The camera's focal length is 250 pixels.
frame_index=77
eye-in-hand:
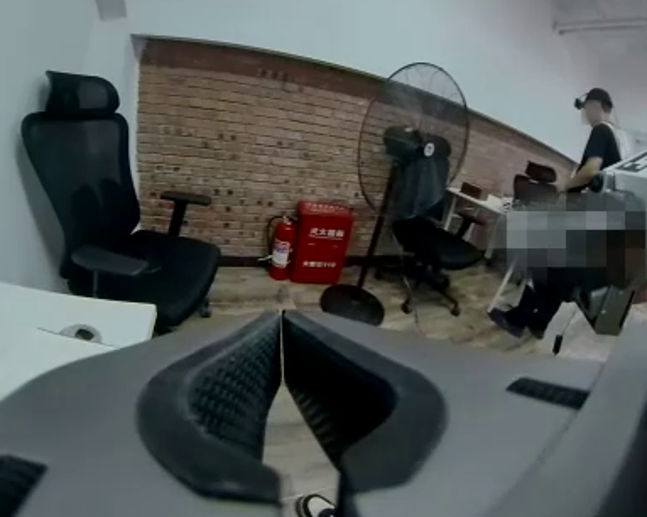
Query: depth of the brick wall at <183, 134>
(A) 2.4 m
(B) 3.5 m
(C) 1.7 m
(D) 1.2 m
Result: (D)
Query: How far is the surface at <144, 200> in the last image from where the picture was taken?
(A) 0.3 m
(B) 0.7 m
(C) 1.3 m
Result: (C)
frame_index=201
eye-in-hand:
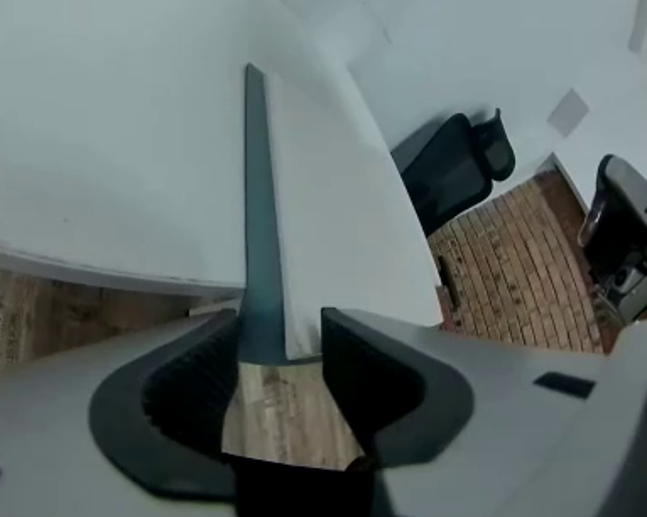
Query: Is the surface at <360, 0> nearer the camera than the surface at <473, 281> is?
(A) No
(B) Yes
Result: (B)
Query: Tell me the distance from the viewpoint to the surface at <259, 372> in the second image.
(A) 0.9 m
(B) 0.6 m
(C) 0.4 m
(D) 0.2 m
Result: (A)
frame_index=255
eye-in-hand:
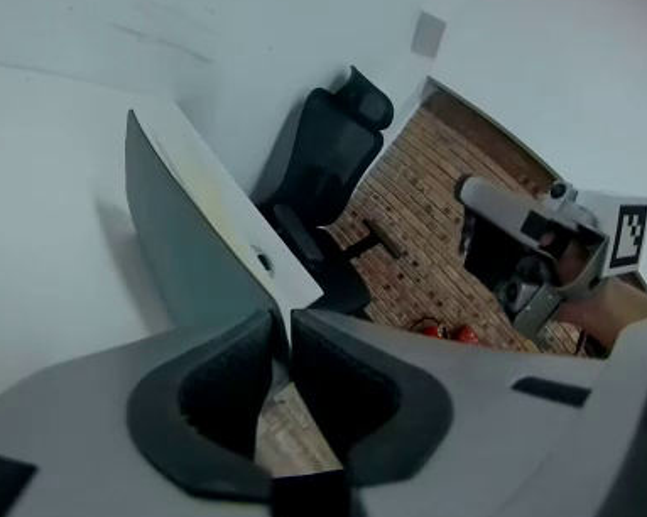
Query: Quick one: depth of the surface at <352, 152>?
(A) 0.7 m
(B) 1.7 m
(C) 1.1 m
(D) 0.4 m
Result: (C)
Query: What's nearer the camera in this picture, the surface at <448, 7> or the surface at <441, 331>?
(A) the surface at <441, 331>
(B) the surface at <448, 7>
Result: (B)
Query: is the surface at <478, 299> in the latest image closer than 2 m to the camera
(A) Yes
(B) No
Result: (A)
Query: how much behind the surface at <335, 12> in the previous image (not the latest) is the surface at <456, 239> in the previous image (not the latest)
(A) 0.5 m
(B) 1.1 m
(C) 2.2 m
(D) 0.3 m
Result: (B)
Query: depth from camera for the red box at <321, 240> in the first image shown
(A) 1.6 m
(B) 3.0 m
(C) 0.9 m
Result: (A)
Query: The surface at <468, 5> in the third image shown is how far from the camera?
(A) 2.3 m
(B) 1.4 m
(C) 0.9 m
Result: (C)
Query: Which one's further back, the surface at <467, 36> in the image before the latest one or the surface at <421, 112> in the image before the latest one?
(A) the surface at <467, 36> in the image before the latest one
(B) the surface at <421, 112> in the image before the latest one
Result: (B)
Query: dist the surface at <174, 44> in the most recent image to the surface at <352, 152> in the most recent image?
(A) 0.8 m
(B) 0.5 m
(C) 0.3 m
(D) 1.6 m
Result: (A)
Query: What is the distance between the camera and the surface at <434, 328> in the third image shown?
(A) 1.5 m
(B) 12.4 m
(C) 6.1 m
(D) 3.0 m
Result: (A)
